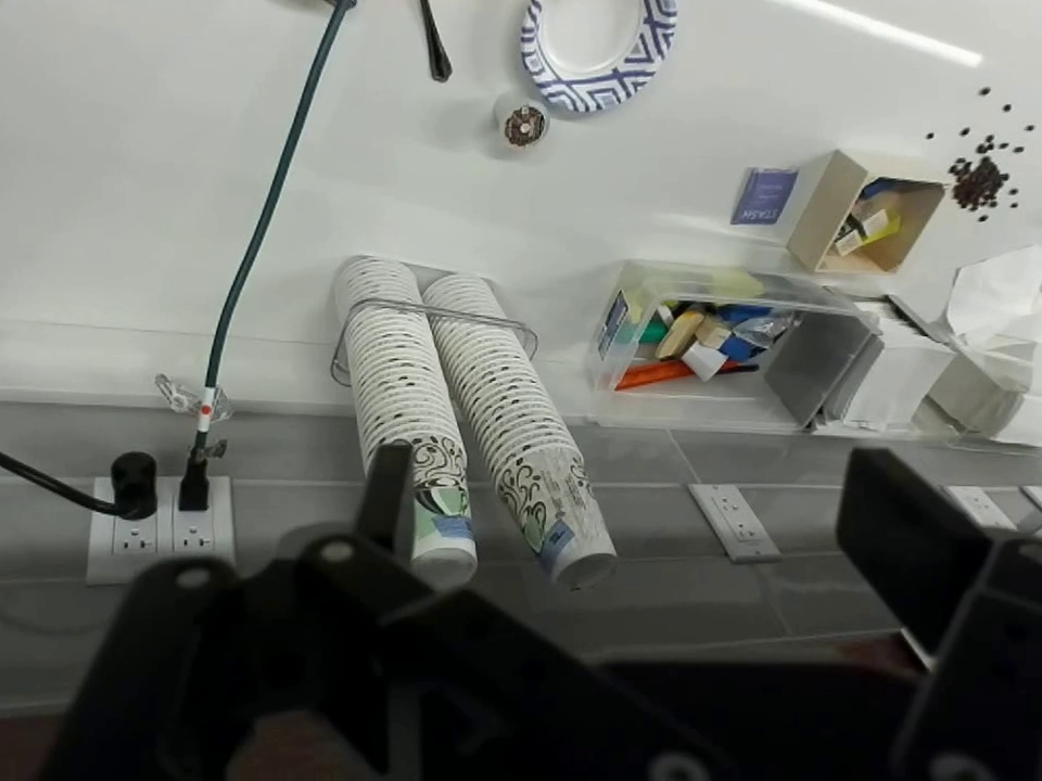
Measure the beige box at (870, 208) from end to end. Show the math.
Real size ≈ 16.0 cm
Edge pixels: (840, 271), (897, 156)
Size in pixels = √((897 - 840)² + (271 - 156)²) = 128 px
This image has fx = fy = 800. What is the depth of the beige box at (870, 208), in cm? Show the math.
Depth = focal length × real size / size in pixels = 800 × 16.0 / 128 = 100.0 cm
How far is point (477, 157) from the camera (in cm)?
83.7
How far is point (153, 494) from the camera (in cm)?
68.5
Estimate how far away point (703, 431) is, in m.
1.09
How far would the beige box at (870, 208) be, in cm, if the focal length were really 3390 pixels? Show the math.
Depth = focal length × real size / size in pixels = 3390 × 16.0 / 128 = 423.8 cm
